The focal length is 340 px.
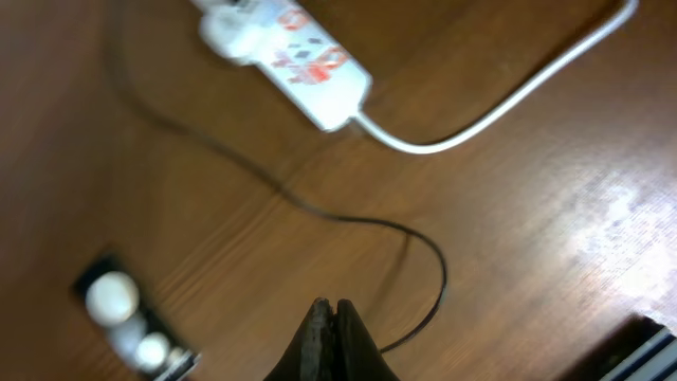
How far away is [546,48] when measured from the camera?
0.32 metres

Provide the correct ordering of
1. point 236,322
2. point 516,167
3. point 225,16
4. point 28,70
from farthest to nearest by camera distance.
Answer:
point 28,70, point 236,322, point 516,167, point 225,16

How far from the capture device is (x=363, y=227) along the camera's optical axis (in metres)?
0.35

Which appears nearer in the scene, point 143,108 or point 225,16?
point 225,16

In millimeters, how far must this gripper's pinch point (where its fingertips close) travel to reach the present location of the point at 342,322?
19

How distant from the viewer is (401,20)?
13.50 inches

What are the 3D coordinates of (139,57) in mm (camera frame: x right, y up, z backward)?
(-223, 150, -387)

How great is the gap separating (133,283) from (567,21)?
1.732 feet

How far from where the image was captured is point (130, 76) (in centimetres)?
38.9

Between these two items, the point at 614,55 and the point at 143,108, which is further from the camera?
the point at 143,108

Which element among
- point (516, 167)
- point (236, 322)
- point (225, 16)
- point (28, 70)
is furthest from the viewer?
point (28, 70)

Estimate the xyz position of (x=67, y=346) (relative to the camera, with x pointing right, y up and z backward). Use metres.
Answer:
(-0.320, -0.187, -0.406)

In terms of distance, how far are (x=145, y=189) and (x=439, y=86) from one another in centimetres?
33.8

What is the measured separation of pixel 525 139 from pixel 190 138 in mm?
346

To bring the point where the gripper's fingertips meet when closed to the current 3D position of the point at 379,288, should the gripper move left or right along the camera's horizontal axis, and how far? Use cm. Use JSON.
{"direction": "right", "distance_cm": 4.5}

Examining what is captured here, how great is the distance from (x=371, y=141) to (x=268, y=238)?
150mm

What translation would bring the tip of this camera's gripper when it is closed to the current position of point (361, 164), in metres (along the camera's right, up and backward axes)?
(0.027, 0.060, -0.257)

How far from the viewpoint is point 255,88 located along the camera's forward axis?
0.37 m

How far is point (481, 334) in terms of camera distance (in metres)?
0.34

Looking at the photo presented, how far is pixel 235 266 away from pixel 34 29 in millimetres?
374

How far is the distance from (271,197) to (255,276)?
87 mm

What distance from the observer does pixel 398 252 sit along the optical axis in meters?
0.35

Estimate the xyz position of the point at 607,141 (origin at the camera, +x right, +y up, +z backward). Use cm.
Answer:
(25.5, 4.5, -31.8)

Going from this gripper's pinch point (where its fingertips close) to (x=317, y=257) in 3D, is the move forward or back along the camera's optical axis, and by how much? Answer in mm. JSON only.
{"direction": "forward", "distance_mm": 265}

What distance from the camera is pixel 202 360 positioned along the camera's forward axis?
1.245 feet

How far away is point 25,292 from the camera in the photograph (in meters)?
0.41
